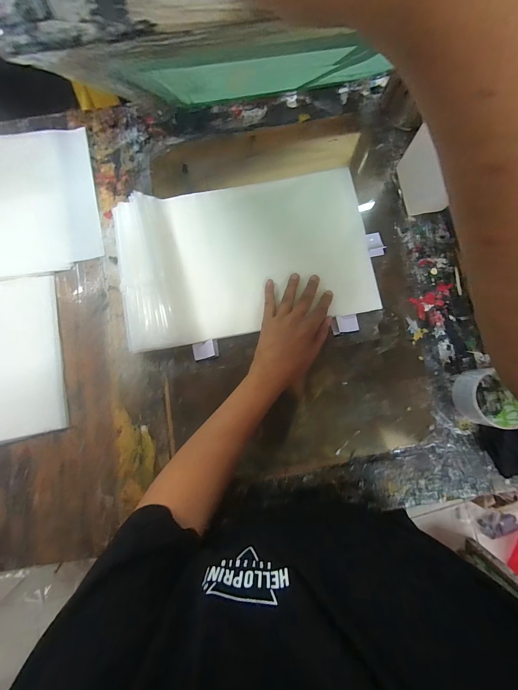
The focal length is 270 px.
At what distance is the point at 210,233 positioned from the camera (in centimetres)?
45.1

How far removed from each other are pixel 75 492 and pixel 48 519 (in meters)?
0.051

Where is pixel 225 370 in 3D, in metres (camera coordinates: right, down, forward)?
(-0.053, 0.041, 0.436)

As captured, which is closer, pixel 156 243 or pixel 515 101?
pixel 515 101

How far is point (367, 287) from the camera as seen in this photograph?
0.444 m

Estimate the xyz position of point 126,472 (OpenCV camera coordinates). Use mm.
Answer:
(-200, 193, 415)

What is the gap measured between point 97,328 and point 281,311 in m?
0.298

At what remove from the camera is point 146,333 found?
15.66 inches

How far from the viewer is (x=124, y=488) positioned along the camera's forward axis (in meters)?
0.412

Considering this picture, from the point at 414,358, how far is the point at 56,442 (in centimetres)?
56.9

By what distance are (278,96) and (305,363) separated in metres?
0.480

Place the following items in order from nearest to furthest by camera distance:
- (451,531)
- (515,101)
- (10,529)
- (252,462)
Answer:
1. (515,101)
2. (10,529)
3. (252,462)
4. (451,531)

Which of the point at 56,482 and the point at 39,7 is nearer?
the point at 39,7

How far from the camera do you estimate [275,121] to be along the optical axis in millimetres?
495

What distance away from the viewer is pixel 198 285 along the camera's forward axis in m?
0.428

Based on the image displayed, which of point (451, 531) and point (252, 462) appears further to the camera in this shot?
point (451, 531)

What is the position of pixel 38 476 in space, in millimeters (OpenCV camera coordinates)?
(-335, 200, 417)

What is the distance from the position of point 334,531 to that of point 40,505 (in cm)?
43.7

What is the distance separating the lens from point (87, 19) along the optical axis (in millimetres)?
112

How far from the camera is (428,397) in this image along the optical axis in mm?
422

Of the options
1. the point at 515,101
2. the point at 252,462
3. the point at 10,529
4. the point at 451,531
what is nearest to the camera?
the point at 515,101

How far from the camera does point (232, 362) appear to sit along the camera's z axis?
43.8 cm

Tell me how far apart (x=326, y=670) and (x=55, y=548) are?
39.2cm
